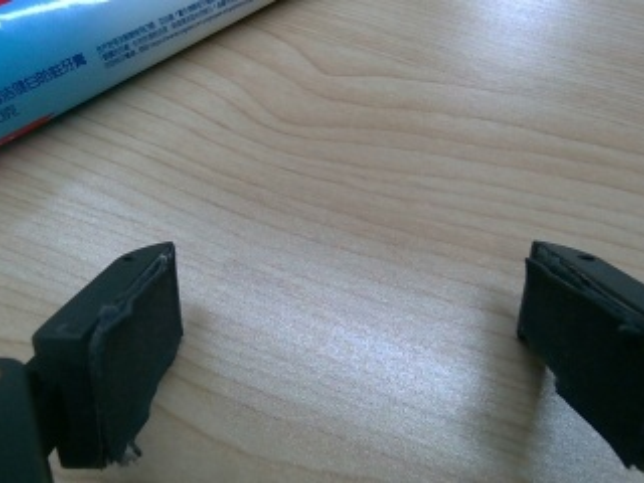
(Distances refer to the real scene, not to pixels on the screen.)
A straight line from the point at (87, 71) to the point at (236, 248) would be 6.8 cm long.
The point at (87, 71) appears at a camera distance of 12.3 cm.
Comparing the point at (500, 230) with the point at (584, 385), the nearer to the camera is the point at (584, 385).
